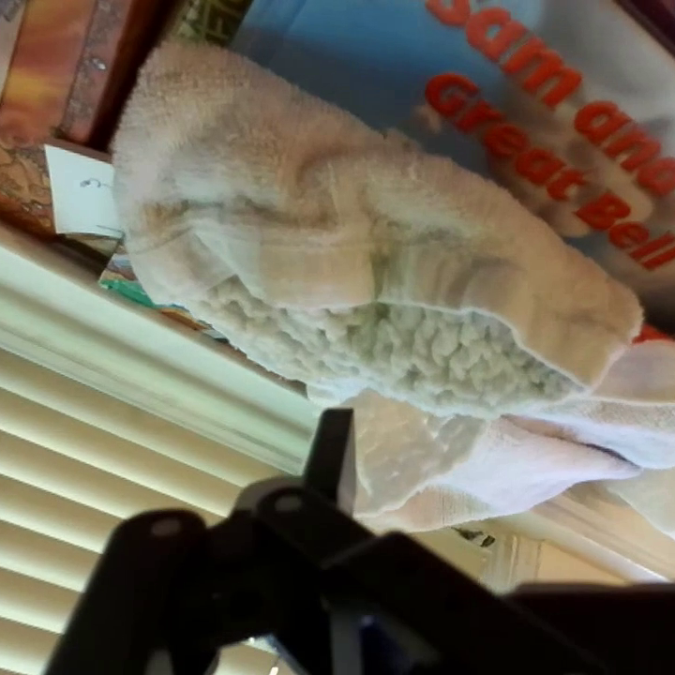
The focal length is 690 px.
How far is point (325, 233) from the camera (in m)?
0.188
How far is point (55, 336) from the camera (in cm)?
35.4
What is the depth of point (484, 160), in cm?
21.1
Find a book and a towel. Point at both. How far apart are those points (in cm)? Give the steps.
Book: at (536, 87), depth ≈ 18.5 cm
Towel: at (369, 268), depth ≈ 19.3 cm
Difference across the image ≈ 6.6 cm
Depth difference = 19.3 - 18.5 = 0.8 cm
Total distance = sqrt(difference across the image^2 + depth difference^2) = sqrt(6.6^2 + 0.8^2) = 6.6 cm
